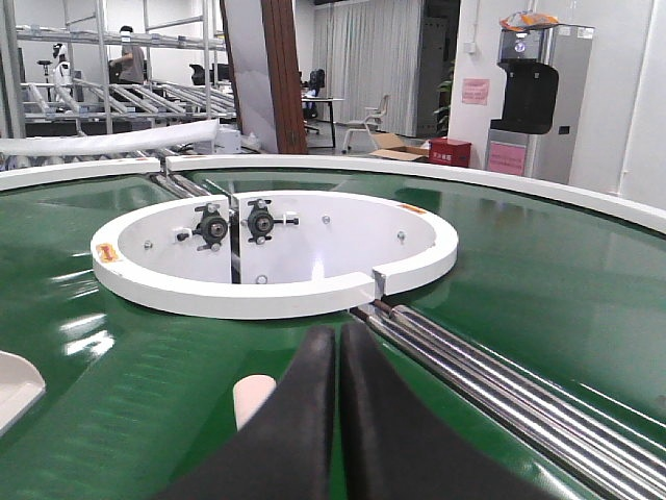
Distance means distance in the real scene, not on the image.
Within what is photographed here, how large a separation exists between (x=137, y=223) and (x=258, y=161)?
2.564ft

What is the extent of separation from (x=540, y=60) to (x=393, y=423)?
3.50 metres

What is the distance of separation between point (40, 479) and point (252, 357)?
0.23 m

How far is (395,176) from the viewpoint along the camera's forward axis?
165.7 centimetres

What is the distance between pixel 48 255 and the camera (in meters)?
0.86

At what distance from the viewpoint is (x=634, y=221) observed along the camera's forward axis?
3.981 ft

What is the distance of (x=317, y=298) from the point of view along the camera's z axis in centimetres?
67.8

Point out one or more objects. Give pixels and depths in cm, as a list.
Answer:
- dustpan (16, 389): 51.1 cm

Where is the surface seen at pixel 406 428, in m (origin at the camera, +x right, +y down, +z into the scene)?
(0.010, 0.028, 0.074)

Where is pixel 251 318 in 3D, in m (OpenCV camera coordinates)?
(-0.108, 0.111, 0.664)

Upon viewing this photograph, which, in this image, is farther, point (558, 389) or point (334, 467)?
point (558, 389)

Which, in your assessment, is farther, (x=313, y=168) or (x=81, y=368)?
(x=313, y=168)

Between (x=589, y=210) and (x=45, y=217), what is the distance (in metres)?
1.28

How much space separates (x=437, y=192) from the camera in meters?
1.47

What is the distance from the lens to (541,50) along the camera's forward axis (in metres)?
3.15

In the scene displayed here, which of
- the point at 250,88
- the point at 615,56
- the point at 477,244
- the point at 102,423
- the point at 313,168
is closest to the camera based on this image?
the point at 102,423

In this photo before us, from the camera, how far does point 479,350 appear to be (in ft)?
2.07

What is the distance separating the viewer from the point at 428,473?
6.1cm
